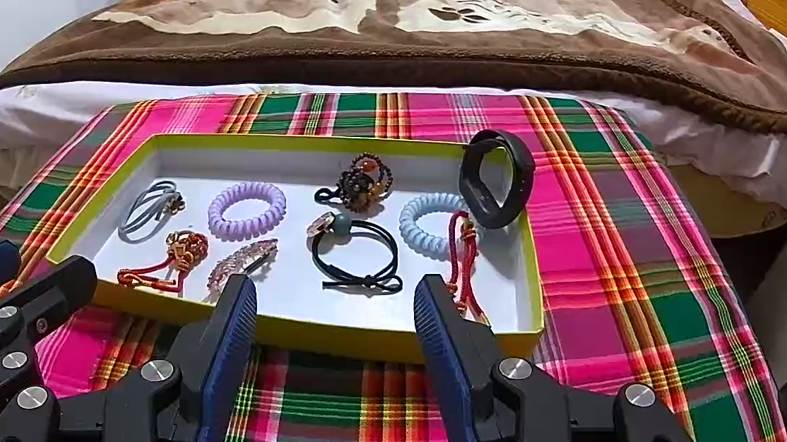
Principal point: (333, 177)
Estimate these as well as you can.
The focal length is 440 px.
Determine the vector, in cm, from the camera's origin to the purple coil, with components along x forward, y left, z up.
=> (27.3, 7.0, -3.2)
